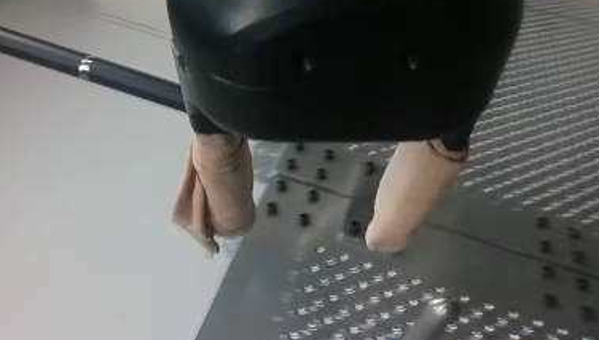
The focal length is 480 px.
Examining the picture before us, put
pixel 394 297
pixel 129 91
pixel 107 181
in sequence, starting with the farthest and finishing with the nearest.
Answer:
pixel 107 181, pixel 129 91, pixel 394 297

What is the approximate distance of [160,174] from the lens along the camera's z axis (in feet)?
3.781

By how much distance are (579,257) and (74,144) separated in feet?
3.735

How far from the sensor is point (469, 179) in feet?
1.609

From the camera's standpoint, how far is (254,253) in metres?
0.375

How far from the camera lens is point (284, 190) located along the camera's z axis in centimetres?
43.0

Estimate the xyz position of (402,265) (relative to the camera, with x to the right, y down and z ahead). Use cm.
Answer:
(8.4, 7.8, 39.5)

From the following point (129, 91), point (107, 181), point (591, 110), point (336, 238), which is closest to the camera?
point (336, 238)

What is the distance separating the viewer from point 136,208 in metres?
1.066

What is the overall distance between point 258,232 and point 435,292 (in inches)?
5.84

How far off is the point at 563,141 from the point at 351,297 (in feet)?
1.185

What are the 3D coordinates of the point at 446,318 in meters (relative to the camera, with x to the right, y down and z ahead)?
(0.057, 0.057, 0.187)

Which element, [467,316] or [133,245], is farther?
[133,245]

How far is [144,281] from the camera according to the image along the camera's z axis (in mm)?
950

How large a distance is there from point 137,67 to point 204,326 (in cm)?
144.1

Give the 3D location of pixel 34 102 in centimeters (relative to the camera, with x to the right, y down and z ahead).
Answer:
(-72.1, -18.2, 131.5)

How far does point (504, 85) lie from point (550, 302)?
33.1 centimetres

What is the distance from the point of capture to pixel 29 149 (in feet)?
3.930

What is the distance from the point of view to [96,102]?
4.316 feet

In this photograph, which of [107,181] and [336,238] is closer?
[336,238]

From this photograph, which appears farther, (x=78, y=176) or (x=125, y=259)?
(x=78, y=176)

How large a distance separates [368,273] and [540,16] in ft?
2.171

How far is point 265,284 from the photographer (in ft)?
1.171
